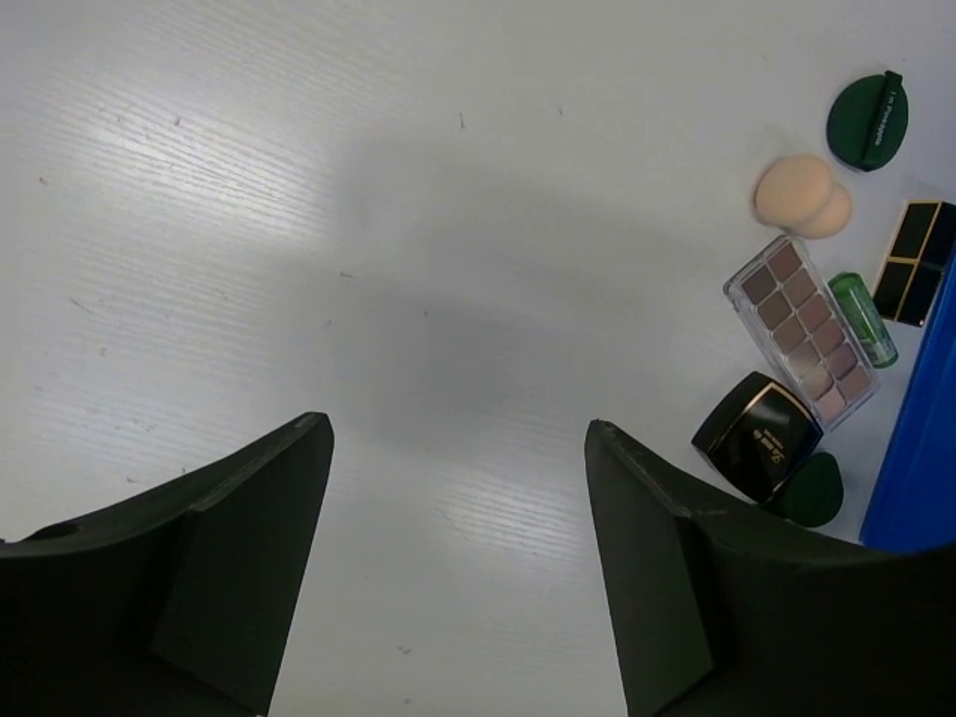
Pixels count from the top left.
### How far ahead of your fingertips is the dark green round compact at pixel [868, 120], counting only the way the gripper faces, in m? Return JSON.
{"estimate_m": 0.241}

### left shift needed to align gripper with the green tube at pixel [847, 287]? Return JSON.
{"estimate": false}

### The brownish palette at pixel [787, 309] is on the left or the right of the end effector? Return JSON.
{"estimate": "right"}

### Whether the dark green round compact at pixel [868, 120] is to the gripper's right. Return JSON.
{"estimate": true}

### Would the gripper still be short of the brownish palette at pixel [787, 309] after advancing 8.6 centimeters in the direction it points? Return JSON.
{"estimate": true}

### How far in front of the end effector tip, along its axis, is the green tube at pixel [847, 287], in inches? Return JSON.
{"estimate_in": 7.1}

